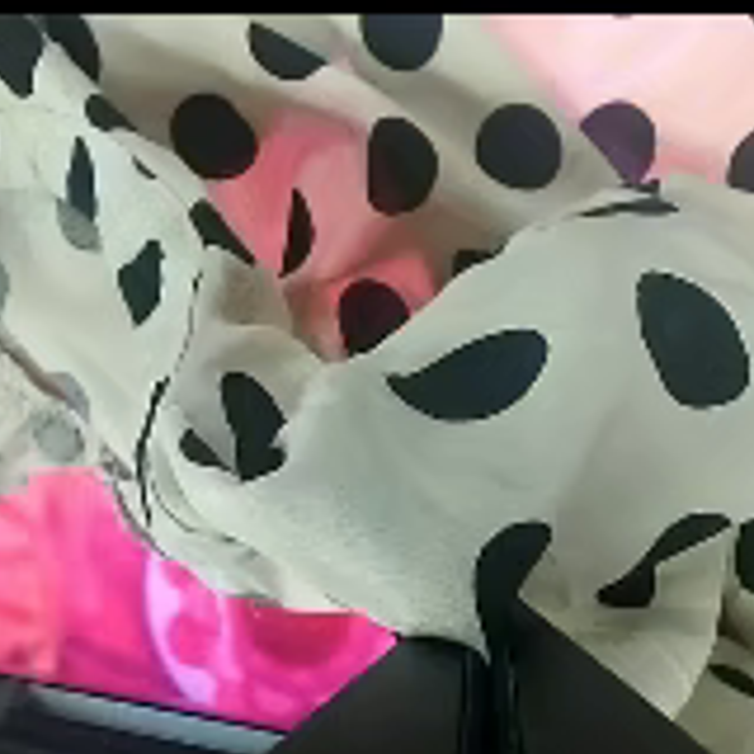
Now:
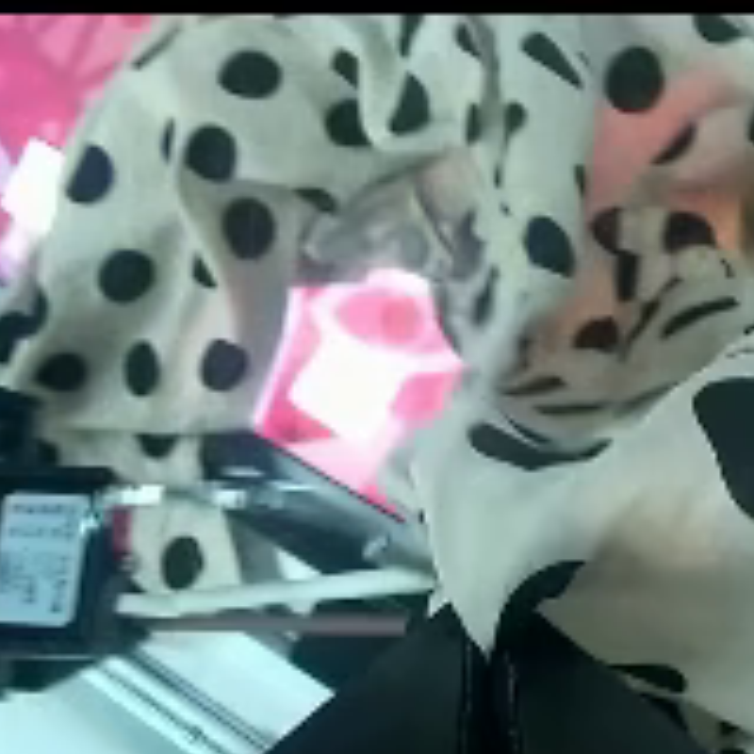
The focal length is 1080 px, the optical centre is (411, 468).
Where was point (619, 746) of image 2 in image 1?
on the gripper
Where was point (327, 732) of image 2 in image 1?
on the gripper
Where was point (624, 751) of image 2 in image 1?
on the gripper
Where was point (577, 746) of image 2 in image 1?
on the gripper
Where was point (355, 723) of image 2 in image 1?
on the gripper
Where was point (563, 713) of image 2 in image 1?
on the gripper
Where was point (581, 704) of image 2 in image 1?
on the gripper
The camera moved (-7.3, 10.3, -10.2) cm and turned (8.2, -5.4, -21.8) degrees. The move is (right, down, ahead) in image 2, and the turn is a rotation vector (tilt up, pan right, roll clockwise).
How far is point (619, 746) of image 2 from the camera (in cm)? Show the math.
In image 1: it moves with the camera, so can't triangulate
Depth ≈ 11.0 cm
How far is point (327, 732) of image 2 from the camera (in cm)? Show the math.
In image 1: it moves with the camera, so can't triangulate
Depth ≈ 11.4 cm
